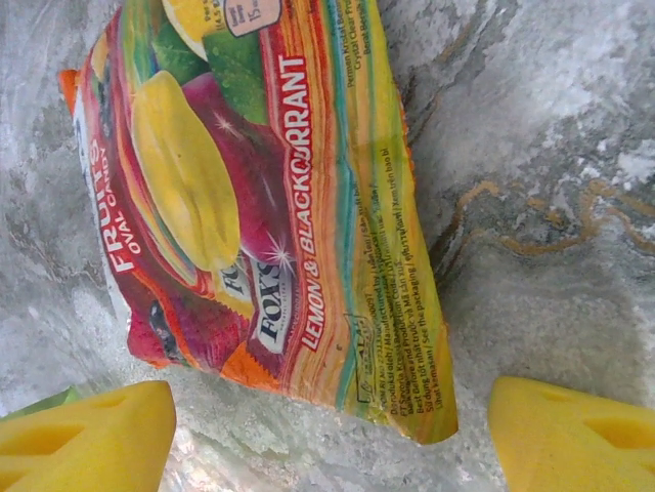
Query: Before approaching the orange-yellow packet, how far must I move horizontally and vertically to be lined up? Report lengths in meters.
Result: 0.015 m to the left and 0.041 m up
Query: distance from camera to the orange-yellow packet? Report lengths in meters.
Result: About 0.094 m
